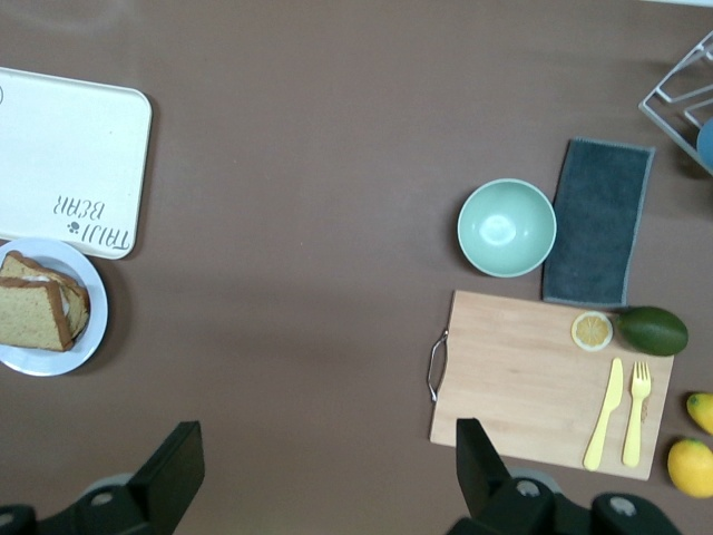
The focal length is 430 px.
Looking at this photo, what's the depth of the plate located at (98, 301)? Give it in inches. 25.9
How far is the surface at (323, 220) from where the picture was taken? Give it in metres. 0.653
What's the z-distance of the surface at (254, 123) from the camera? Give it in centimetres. 65.0
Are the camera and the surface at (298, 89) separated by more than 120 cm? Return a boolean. false
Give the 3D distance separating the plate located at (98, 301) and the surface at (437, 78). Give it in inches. 24.0
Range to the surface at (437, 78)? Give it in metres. 0.626
